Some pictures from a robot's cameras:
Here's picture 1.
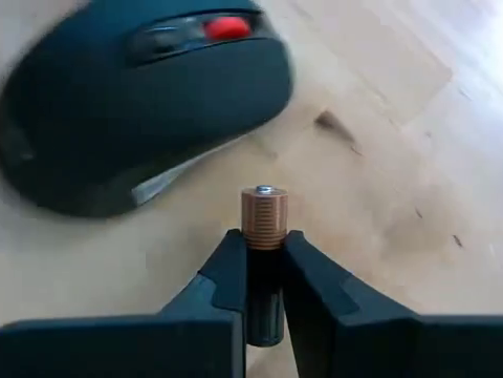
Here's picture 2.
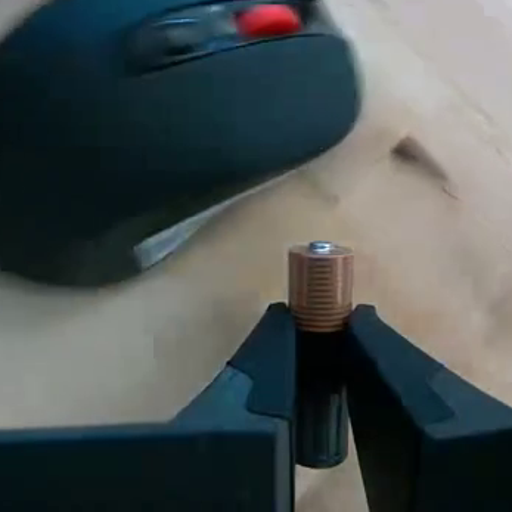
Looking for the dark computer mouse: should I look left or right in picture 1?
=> Left.
